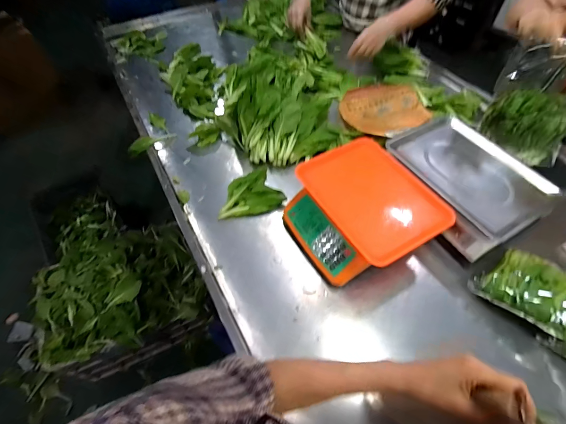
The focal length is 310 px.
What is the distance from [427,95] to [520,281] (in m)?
0.664

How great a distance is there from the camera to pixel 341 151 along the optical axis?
0.770 m

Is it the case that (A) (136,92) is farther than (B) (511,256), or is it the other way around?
(A) (136,92)

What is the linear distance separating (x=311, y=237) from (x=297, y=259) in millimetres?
63

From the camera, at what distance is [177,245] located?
1321 mm

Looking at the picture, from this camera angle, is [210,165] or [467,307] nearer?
[467,307]

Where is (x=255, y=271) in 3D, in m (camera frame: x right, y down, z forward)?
(-0.065, 0.136, 0.707)

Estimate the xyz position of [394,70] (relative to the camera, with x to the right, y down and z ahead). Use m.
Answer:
(0.407, -0.517, 1.163)

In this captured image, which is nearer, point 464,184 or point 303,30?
point 464,184

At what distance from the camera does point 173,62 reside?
1207 mm

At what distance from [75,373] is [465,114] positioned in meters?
1.667

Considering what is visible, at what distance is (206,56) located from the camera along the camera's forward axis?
43.90 inches

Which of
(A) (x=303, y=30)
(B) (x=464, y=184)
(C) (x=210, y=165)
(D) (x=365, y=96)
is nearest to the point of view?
(B) (x=464, y=184)

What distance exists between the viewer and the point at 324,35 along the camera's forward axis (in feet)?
4.244

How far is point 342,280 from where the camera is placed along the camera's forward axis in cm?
67.3

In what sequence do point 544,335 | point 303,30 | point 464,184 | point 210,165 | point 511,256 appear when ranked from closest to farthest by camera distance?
point 544,335, point 511,256, point 464,184, point 210,165, point 303,30

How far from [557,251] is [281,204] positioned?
0.671 m

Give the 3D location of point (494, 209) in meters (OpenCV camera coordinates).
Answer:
(0.486, -0.005, 0.738)

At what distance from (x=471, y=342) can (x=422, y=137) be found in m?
0.499

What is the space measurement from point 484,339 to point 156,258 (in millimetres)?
1098

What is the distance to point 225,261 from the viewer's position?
28.09 inches

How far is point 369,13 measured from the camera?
124.7 cm

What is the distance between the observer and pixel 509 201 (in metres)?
0.742
